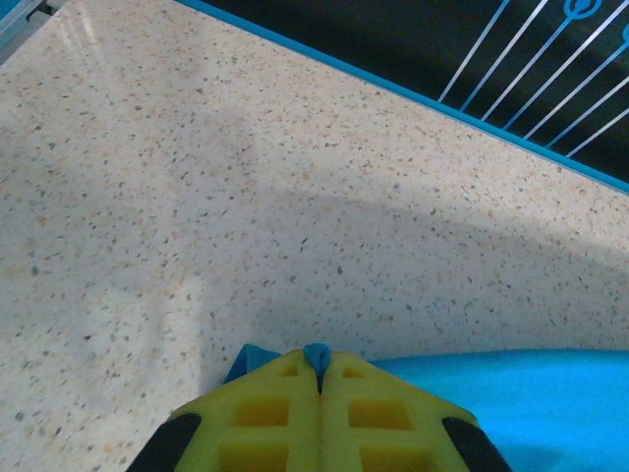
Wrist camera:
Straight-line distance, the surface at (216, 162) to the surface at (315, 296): 10 centimeters.
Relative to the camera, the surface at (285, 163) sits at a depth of 24 centimeters.
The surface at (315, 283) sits 21 centimeters from the camera.
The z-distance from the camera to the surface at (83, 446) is 17 centimeters.
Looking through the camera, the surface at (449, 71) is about 27 centimeters away.
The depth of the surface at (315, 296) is 21 centimeters.
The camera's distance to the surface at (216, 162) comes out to 23 centimeters.
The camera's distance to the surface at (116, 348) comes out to 18 centimeters.
